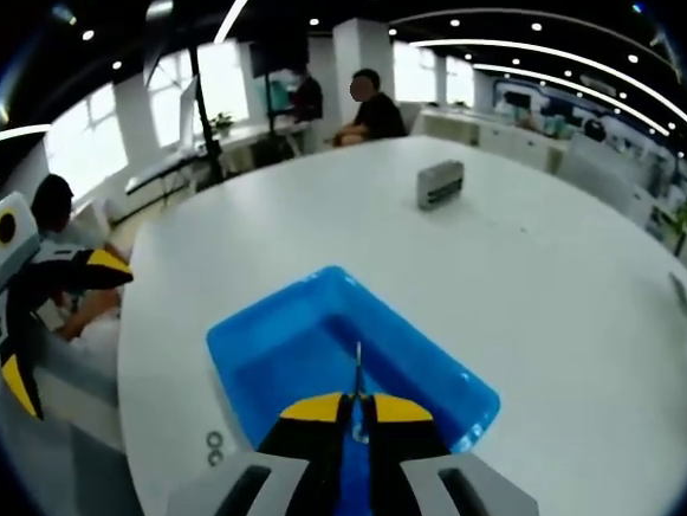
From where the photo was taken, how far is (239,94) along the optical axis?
10.049 ft

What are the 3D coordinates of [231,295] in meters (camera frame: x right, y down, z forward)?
(-0.131, 0.042, 0.270)

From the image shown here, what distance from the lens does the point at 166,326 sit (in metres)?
0.23

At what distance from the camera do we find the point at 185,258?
34.6 cm

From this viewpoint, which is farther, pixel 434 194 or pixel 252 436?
pixel 434 194

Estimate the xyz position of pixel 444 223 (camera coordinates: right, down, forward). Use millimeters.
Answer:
(154, -55, 365)

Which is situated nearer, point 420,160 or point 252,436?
point 252,436

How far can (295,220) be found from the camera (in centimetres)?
40.3

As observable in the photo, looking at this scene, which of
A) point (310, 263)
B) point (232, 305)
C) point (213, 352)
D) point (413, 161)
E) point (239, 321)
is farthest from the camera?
point (413, 161)

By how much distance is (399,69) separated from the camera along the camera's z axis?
3630mm

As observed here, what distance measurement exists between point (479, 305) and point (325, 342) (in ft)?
0.52

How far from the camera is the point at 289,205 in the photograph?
0.45 metres

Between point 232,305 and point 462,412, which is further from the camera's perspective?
point 232,305

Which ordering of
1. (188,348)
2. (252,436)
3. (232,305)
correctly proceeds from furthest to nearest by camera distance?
(232,305), (188,348), (252,436)

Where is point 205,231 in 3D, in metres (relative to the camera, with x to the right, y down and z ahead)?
(-0.255, -0.052, 0.413)

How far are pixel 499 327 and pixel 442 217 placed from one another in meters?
0.22

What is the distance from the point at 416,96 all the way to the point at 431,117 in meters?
2.23

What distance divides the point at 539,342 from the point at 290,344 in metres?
0.24

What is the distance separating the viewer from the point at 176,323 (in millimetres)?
238

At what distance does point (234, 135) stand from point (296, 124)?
661mm

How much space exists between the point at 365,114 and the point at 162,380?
6.540 feet

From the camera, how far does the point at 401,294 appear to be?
0.25 meters

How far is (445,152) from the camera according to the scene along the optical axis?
752 millimetres
